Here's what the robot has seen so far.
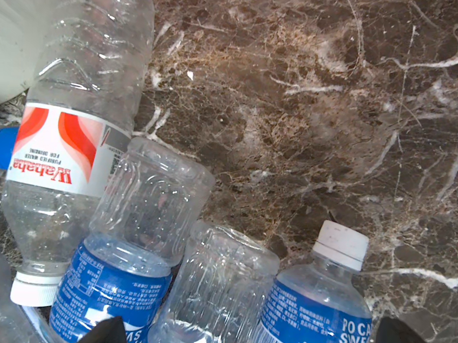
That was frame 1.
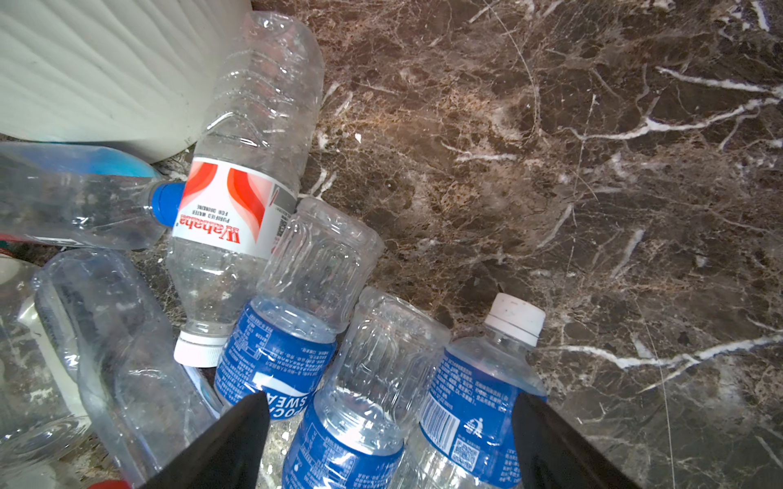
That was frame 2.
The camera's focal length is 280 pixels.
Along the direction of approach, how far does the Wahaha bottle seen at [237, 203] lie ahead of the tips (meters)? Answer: 0.103 m
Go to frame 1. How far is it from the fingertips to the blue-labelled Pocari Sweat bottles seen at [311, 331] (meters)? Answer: 0.074 m
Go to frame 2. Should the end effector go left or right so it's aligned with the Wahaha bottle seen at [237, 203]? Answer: left
